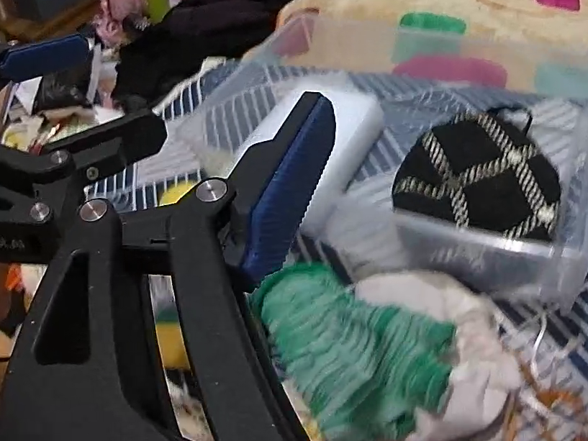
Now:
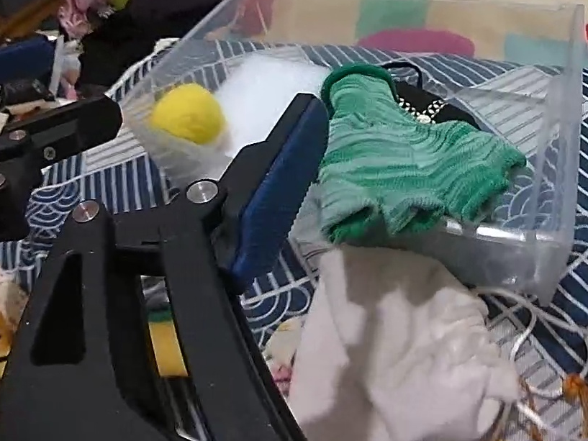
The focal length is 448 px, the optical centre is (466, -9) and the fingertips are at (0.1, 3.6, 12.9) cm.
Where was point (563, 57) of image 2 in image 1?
out of view
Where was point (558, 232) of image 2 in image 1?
[579, 251]
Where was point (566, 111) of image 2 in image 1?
out of view
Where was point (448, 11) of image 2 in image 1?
[482, 40]
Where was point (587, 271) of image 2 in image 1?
out of view
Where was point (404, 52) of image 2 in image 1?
[440, 81]
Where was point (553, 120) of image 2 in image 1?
[579, 150]
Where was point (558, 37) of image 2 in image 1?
[586, 68]
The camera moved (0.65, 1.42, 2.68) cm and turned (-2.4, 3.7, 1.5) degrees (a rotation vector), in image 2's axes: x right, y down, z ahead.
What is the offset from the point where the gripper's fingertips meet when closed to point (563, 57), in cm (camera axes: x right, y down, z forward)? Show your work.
Match in image 1: out of view, so can't triangulate
Depth ~ 28.9 cm
Right of the camera ~ 6.4 cm
Down from the camera ~ 4.4 cm
Offset = (right, down, depth) - fingertips = (6.4, 4.4, 28.9) - (0.1, 3.6, 12.9) = (6.3, 0.8, 16.0) cm
Between the fingers? no
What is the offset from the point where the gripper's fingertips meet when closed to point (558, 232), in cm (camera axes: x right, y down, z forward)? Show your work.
Match in image 1: (579, 251)
Lens distortion: too large to triangulate
Depth ~ 14.4 cm
Right of the camera ~ 3.4 cm
Down from the camera ~ 8.8 cm
Offset = (right, down, depth) - fingertips = (3.4, 8.8, 14.4) - (0.1, 3.6, 12.9) = (3.3, 5.2, 1.5) cm
Between the fingers? no
